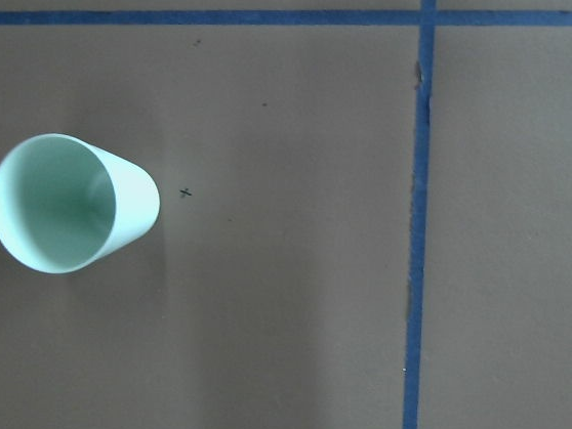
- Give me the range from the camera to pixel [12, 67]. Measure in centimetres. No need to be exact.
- Depth: 35 cm.
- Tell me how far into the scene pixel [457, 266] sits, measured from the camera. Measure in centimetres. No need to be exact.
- 32 cm from the camera.
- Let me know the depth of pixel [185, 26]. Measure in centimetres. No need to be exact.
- About 33 cm.
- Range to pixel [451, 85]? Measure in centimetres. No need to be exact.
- Looks like 31 cm.
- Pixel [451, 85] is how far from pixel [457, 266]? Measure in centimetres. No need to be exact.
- Roughly 12 cm.
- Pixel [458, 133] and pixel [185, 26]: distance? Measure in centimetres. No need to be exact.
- 20 cm or so.
